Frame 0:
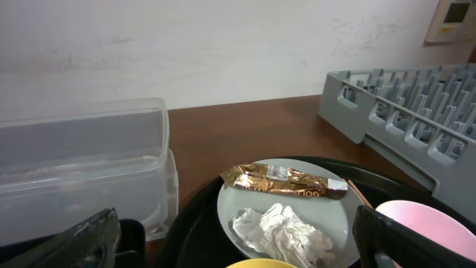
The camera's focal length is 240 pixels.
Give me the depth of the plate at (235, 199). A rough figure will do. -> Roughly 33 centimeters
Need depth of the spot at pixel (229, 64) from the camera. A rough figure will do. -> Roughly 61 centimeters
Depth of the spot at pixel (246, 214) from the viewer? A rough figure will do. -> Roughly 30 centimeters
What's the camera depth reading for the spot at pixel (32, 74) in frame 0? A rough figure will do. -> Roughly 49 centimeters
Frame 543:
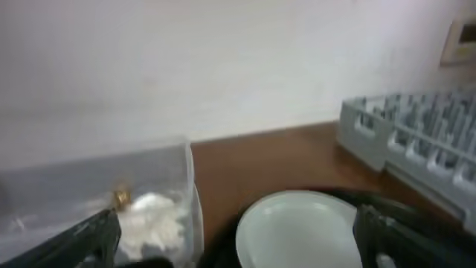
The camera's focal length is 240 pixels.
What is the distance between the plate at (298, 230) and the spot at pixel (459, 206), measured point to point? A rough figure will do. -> Roughly 23 centimeters
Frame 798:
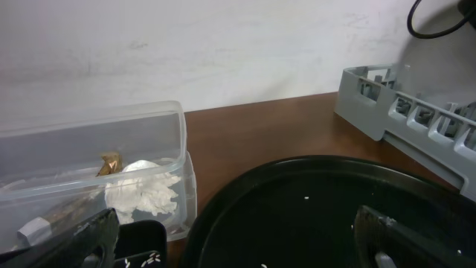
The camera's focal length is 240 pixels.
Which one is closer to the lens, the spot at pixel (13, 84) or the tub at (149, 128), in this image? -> The tub at (149, 128)
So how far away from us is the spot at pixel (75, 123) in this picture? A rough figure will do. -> Roughly 38 centimeters
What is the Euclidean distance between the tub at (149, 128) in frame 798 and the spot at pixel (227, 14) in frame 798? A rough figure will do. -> Roughly 32 centimeters
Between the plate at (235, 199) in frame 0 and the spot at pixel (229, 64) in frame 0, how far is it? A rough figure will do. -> Roughly 38 centimeters
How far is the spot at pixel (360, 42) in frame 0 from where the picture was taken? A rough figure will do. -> Roughly 69 centimeters
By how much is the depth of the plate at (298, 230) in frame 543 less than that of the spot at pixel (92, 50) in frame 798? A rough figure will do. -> 17 centimeters
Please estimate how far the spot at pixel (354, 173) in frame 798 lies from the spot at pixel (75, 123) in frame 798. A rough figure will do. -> Roughly 45 centimeters
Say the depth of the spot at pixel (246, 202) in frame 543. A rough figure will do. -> Roughly 42 centimeters
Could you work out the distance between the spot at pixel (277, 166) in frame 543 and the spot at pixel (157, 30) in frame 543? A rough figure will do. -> Roughly 40 centimeters
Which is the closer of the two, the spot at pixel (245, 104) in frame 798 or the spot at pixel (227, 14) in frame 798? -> The spot at pixel (227, 14) in frame 798
